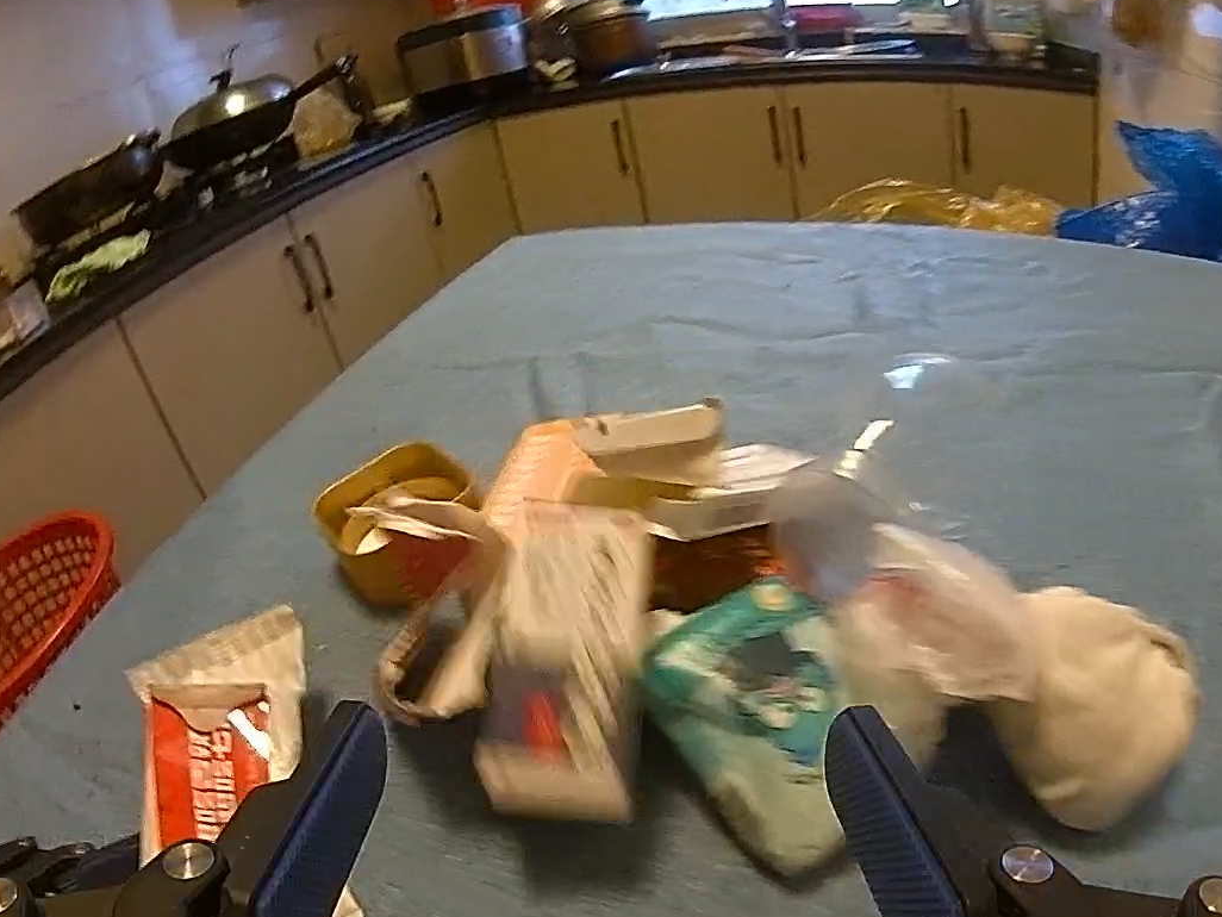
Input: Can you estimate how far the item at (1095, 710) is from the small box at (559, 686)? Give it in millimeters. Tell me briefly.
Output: They're about 139 mm apart.
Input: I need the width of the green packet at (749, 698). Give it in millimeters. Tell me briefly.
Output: 46 mm or so.
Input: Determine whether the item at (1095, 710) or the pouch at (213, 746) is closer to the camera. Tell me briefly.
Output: The item at (1095, 710) sits closer.
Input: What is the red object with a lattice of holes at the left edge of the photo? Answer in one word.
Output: Basket
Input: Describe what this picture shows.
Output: A two-fingered gripper faces a cluttered pile of boxes, packets and bags on a blue-covered table in a kitchen with cabinets and pans in the background.
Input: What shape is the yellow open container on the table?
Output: It is roughly square with rounded corners.
